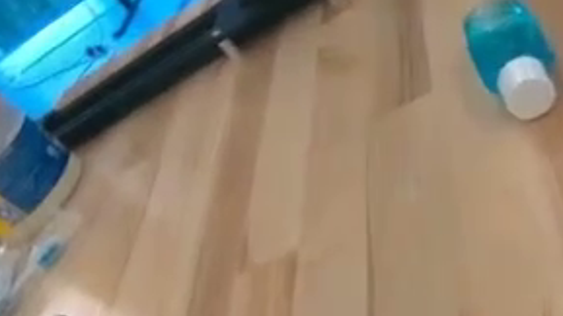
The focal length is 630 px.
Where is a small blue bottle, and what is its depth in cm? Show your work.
Pixel: (509, 47)
Edges: (479, 75), (549, 40)
Span in the image = sqrt((549 - 479)**2 + (75 - 40)**2) = 78 px
True span ~ 3.8 cm
Depth = focal length * true span / span in the image = 630 * 3.8 / 78 = 30.7 cm
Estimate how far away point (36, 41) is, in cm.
463.3
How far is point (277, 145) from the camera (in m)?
0.42
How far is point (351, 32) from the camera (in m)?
0.47
